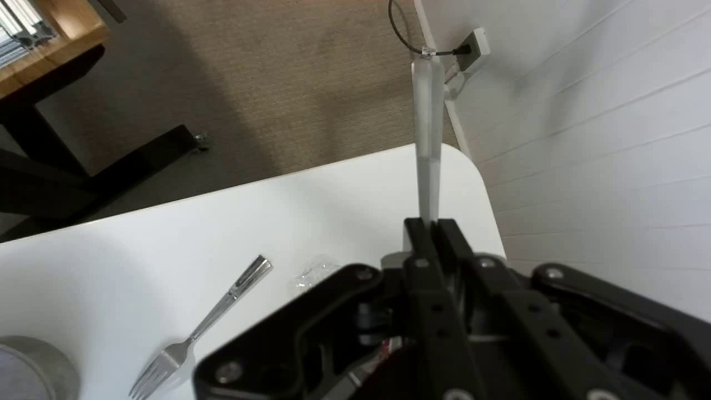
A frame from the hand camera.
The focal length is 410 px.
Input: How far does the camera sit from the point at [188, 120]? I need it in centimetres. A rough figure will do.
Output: about 122 cm
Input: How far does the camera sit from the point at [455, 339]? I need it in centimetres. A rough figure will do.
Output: about 9 cm
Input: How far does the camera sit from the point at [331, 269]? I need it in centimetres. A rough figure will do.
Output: about 51 cm
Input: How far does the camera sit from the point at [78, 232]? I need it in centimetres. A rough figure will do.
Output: about 46 cm
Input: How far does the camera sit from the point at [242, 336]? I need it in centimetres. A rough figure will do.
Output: about 9 cm
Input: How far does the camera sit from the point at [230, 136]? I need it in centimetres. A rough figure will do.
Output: about 124 cm
